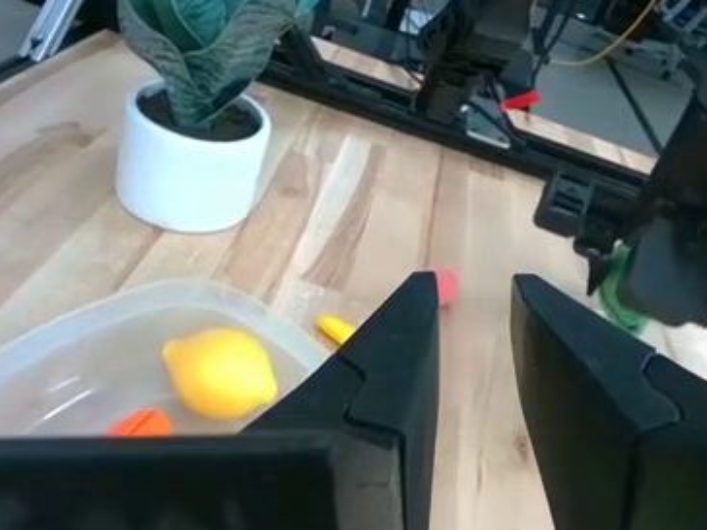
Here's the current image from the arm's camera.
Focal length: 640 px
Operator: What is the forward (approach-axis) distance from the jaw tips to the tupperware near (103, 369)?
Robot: 160 millimetres
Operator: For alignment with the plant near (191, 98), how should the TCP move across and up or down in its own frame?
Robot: 165 millimetres left; 31 millimetres down
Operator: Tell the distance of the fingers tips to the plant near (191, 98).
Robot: 351 millimetres
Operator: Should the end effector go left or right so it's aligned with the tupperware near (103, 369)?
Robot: left
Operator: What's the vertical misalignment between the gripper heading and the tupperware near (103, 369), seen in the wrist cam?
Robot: 132 millimetres down
